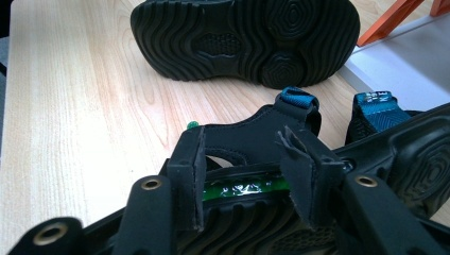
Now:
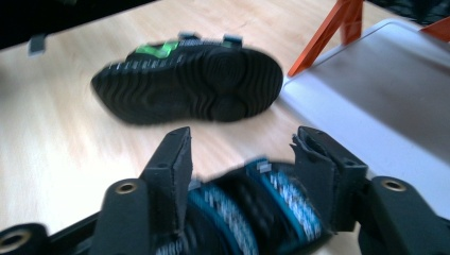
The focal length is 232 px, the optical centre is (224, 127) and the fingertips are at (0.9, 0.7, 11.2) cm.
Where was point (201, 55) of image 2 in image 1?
out of view
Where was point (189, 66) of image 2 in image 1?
[250, 2]
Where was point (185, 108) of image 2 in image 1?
[233, 62]
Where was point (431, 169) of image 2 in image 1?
out of view
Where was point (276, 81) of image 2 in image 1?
[350, 40]
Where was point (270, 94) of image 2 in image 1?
[337, 56]
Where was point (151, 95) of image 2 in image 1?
[197, 37]
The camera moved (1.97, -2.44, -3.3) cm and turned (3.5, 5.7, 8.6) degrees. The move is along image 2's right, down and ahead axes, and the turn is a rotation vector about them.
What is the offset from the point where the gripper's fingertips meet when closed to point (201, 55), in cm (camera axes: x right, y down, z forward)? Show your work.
Same point in image 1: out of view, so can't triangulate
Estimated depth ≈ 19.4 cm
Right of the camera = (x − centre x) × depth / focal length = (201 − 224) × 19.4 / 232 = -1.9 cm
Down from the camera = (y − centre y) × depth / focal length = (55 − 127) × 19.4 / 232 = -6.0 cm
Offset = (right, down, depth) − fingertips = (-1.9, -6.0, 19.4) − (0.9, 0.7, 11.2) = (-2.8, -6.7, 8.2) cm
Between the fingers? no
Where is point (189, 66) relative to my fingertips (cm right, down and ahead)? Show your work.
Same point in image 1: (250, 2)
Lens distortion: small
Corrected for the turn = (250, 2) rotated by (-3.5, -5.7, -8.6) degrees = (209, 19)
Shift in y = 19 − 66 = -47 px
Pixels from centre = 19 − 127 = -108 px
Depth = (focal length × move down − pixels from centre × move ahead) / shift = (232 × (-2.44) − (-108) × (-3.3)) / (-47) = (-566.08 − 356.4) / (-47) = -922.48 / (-47) = 19.6 cm
Right of the camera = (x − centre x) × depth / focal length = (189 − 224) × 19.6 / 232 = -3.0 cm
Down from the camera = (y − centre y) × depth / focal length = (66 − 127) × 19.6 / 232 = -5.2 cm
Offset = (right, down, depth) − fingertips = (-3.0, -5.2, 19.6) − (0.9, 0.7, 11.2) = (-3.9, -5.9, 8.4) cm
Between the fingers? no
